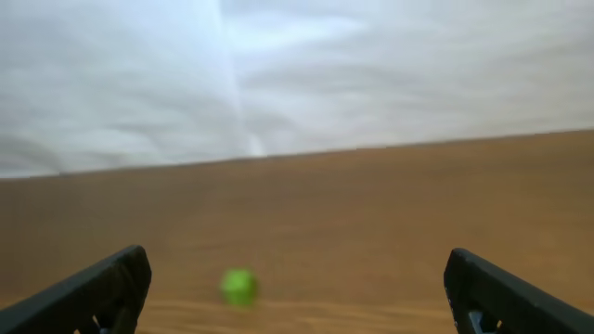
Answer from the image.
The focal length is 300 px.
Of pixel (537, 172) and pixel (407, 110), pixel (537, 172) is lower.
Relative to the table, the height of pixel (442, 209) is 0.0 cm.
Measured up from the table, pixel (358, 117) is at 5.5 cm.
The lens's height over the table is 26.2 cm.
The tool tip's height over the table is 19.1 cm.
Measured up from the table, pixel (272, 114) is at 7.9 cm.
